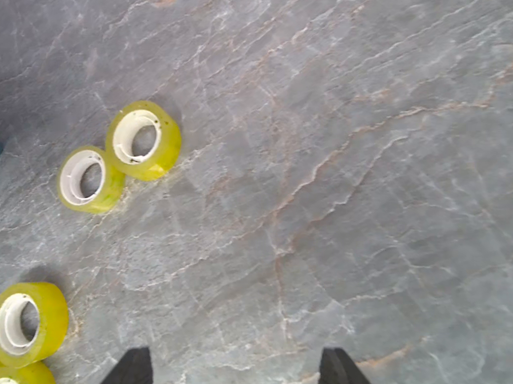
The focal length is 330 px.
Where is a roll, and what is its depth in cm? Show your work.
Position in the image: (142, 114)
Edge pixels: (111, 123), (177, 158)
Size in the image = √((177 − 111)² + (158 − 123)²) = 75 px
Actual size ≈ 5.1 cm
Depth = focal length × actual size / size in the image = 330 × 5.1 / 75 = 22.4 cm
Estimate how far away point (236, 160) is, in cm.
21.6
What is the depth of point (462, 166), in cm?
18.1
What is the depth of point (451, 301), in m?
0.170
